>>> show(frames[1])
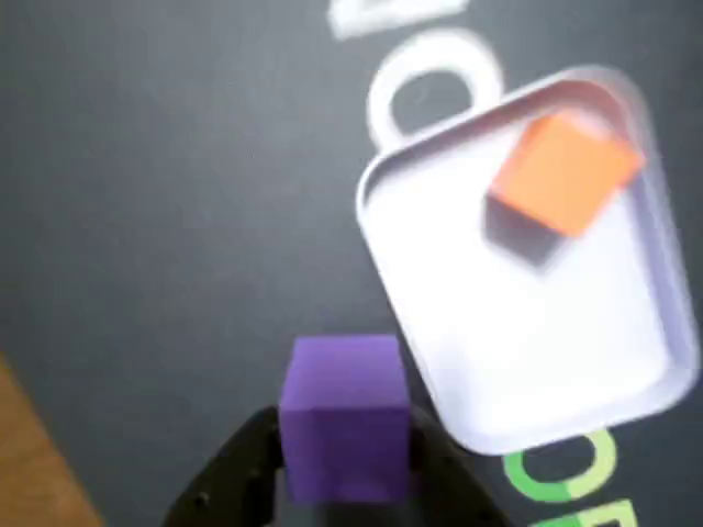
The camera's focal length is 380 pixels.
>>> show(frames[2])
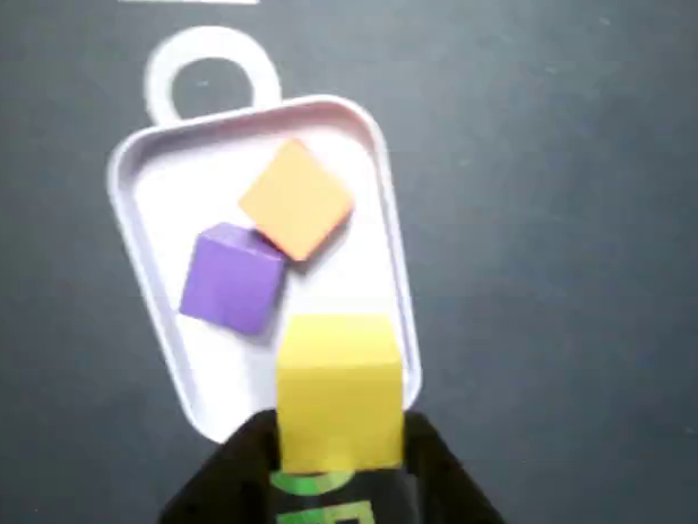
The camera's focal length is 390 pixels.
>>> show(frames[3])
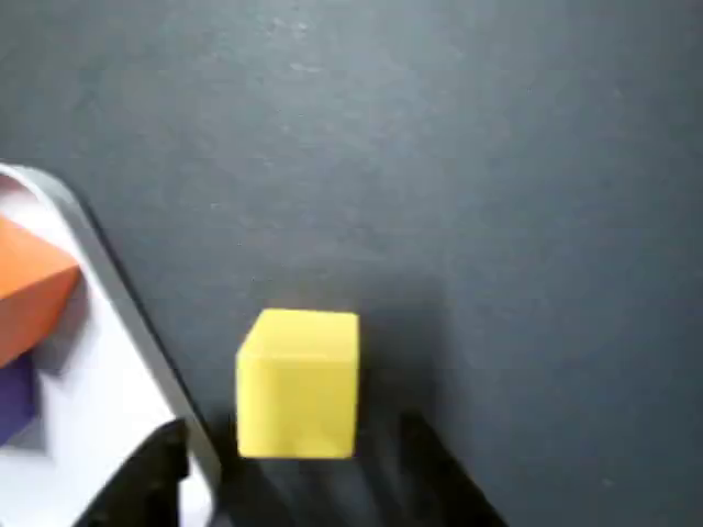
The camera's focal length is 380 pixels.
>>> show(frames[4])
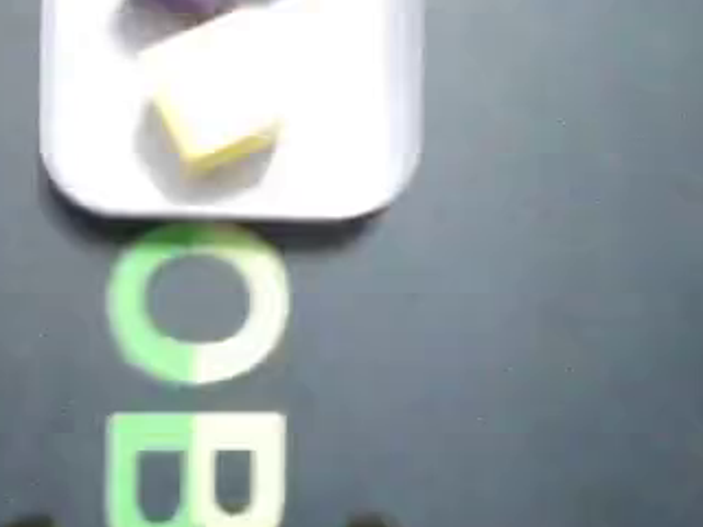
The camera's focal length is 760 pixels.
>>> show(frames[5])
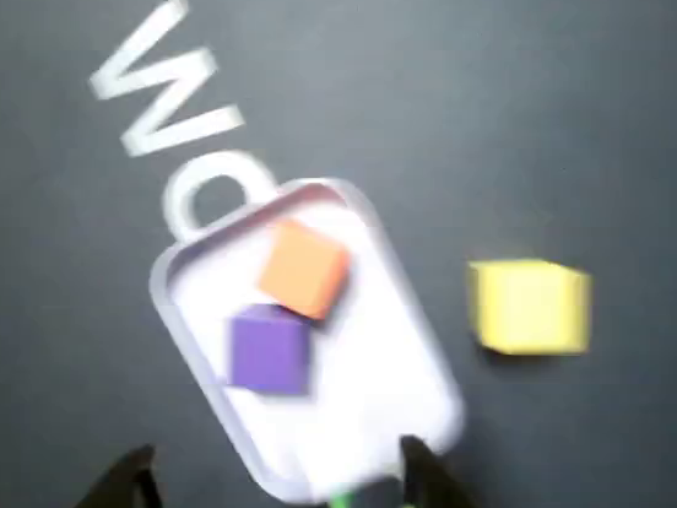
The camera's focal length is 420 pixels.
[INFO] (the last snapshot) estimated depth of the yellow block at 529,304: 132 mm.
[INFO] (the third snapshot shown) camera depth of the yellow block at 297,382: 69 mm.
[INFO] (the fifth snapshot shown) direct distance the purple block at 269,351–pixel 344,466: 63 mm.
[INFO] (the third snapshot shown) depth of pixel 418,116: 82 mm.
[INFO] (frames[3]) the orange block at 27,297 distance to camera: 76 mm.
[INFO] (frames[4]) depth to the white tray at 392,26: 186 mm.
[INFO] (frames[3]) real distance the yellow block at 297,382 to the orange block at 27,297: 58 mm.
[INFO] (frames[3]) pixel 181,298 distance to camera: 93 mm.
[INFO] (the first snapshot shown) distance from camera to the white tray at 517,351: 145 mm.
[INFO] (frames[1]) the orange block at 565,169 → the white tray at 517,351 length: 71 mm.
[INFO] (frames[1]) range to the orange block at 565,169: 105 mm.
